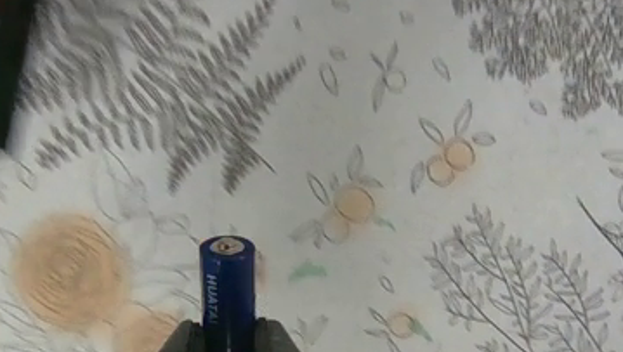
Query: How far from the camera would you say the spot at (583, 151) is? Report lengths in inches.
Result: Maybe 10 in.
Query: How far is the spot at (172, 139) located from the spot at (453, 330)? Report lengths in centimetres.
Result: Around 11 cm.
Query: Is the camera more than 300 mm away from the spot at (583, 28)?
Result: no
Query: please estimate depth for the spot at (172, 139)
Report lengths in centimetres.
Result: Estimated at 25 cm.
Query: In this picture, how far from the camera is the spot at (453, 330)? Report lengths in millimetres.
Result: The depth is 249 mm.
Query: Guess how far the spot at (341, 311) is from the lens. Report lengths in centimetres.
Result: Estimated at 25 cm.
